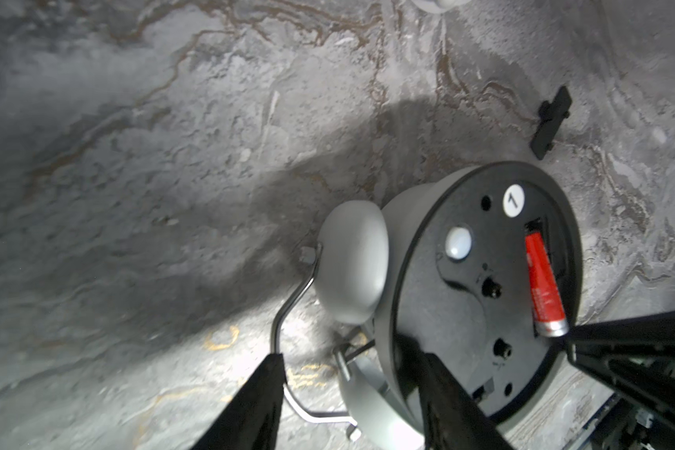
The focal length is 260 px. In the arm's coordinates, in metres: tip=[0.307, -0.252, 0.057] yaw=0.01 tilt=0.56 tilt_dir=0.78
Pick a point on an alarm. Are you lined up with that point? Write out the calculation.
Alarm: at (483, 292)
Where the gripper would land: (316, 318)
Gap right in the image: about 0.056 m
Gap up in the image: about 0.021 m
Image right, in the arm's axes = (cos(yaw), sin(yaw)) = (cos(0.01), sin(0.01)) = (1.000, 0.010)
Image up, in the arm's axes = (-sin(yaw), cos(yaw)) = (-0.010, 1.000)
Move = gap right * image right + gap up * image up = 0.056 * (1.000, 0.010) + 0.021 * (-0.010, 1.000) = (0.056, 0.022) m
Target = tip + move = (0.307, -0.252) + (0.056, 0.022) = (0.363, -0.230) m
Distance to move = sqrt(0.056^2 + 0.022^2) = 0.060 m
Lined up (within 0.02 m)? 0.060 >= 0.02, so no
